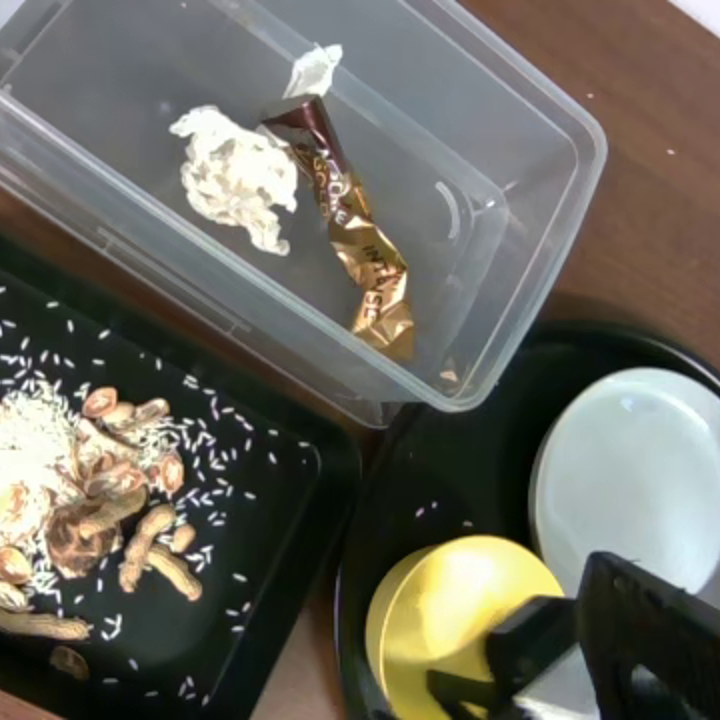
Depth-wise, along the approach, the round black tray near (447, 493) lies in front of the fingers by 25.8 cm.
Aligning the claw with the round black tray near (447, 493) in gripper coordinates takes 11.2 cm right and 18.1 cm down.
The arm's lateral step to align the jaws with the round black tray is 11.2 cm right.
